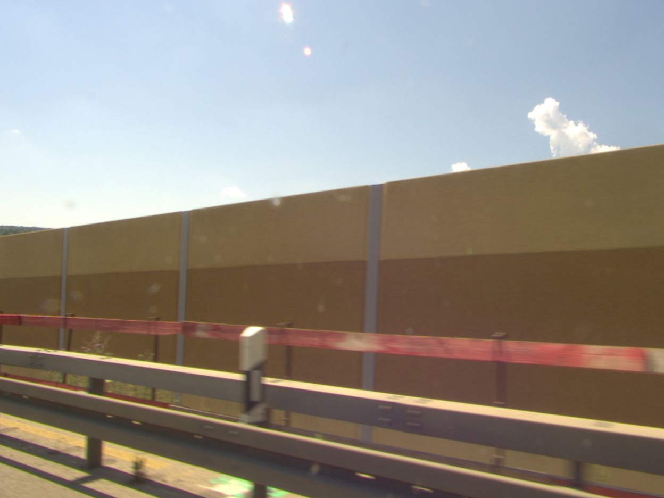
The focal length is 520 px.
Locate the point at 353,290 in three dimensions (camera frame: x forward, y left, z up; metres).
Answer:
(8.98, -0.37, -0.69)

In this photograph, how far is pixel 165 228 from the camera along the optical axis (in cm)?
1238

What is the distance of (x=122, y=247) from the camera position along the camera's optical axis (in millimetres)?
13385

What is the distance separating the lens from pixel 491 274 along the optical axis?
7437mm

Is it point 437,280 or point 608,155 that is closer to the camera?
point 608,155

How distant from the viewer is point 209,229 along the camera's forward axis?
11.4 metres

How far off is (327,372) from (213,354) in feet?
9.97

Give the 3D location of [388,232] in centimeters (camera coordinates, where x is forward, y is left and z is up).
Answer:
(861, -94, 26)

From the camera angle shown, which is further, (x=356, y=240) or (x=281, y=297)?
(x=281, y=297)

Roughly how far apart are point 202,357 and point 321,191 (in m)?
4.45

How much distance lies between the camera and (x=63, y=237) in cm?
1519

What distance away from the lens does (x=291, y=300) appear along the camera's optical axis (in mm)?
9858

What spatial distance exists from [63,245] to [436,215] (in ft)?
37.3

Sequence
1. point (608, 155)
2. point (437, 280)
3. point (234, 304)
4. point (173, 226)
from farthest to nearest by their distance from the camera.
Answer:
point (173, 226) → point (234, 304) → point (437, 280) → point (608, 155)

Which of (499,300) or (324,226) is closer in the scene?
(499,300)

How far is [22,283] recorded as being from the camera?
16.5m

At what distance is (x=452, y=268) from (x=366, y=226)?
1796 millimetres

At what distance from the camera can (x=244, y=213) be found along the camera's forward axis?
425 inches

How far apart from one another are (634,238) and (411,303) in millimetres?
3397

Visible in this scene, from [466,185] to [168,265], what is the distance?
23.9 feet

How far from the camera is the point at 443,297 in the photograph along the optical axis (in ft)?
25.9

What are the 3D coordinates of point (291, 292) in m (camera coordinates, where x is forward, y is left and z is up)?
(9.87, 0.74, -0.78)

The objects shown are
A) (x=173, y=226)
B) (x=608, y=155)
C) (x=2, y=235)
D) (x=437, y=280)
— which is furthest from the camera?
(x=2, y=235)
